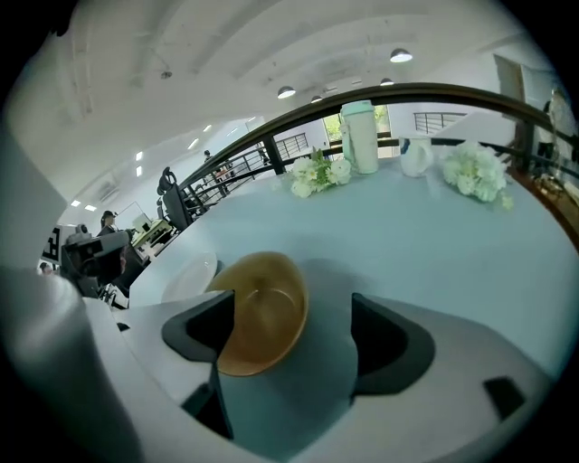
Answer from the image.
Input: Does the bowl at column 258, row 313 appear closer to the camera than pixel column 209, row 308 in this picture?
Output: Nope
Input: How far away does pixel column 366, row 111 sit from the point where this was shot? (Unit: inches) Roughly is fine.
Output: 9 in, roughly.
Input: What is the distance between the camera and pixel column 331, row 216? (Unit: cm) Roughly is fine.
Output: It's 24 cm away.
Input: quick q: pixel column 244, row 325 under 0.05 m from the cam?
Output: Nope
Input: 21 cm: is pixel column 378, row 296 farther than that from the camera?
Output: Nope
